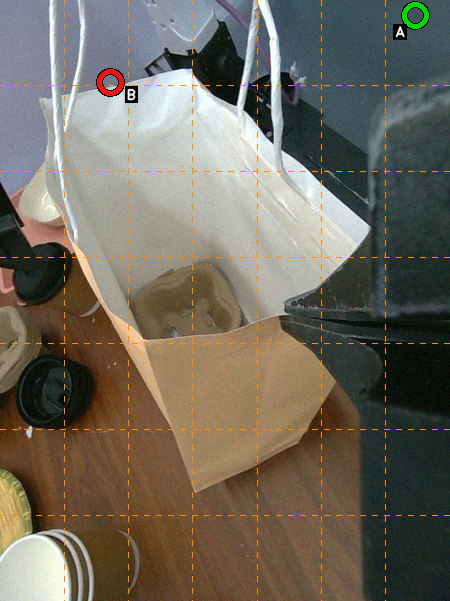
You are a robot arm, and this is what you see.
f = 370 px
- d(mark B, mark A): 55.3 cm
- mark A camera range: 52.5 cm
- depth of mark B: 73.3 cm
